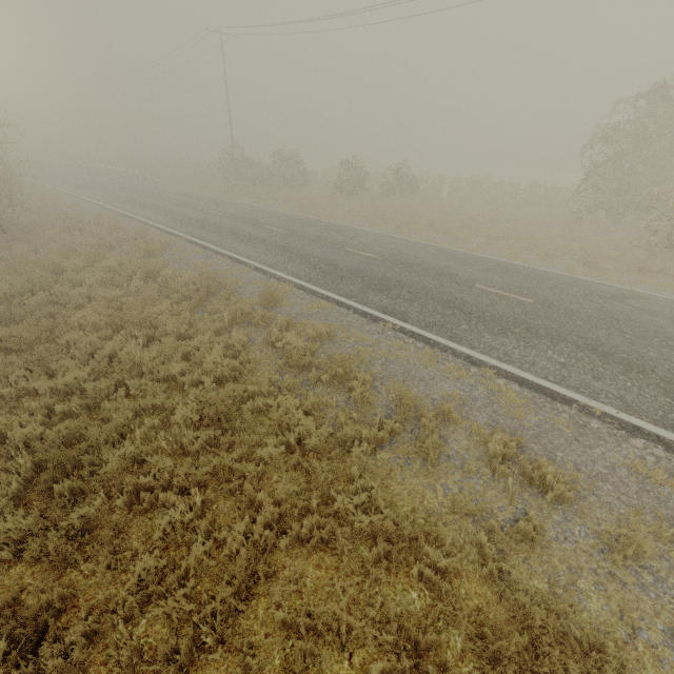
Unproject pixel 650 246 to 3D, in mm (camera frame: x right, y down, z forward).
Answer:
(12725, -3657, 13688)

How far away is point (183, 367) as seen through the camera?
24.5ft

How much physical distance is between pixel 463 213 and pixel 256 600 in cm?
2252

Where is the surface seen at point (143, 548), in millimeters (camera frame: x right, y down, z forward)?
(-2457, 2685, 4285)

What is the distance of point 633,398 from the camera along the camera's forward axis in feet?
21.2

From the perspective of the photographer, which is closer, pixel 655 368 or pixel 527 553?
pixel 527 553

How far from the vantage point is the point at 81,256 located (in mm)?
13758

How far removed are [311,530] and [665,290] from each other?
44.8 ft

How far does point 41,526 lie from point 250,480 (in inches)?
110

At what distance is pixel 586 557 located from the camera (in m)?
4.25

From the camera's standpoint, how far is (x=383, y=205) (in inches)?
907

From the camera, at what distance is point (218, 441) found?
596cm

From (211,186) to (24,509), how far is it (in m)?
32.1

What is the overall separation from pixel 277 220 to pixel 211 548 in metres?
17.5

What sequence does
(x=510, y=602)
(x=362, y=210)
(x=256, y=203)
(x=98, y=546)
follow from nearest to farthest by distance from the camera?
1. (x=510, y=602)
2. (x=98, y=546)
3. (x=362, y=210)
4. (x=256, y=203)

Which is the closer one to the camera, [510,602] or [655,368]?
[510,602]

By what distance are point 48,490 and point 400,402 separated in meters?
5.78

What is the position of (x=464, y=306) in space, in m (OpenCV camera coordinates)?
(3.69, -0.87, 9.72)

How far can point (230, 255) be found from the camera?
1418 centimetres

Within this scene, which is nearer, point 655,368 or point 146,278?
point 655,368

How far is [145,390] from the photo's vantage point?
23.6 feet

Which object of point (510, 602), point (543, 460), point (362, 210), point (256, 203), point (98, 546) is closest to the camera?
point (510, 602)

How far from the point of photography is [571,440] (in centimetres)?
584
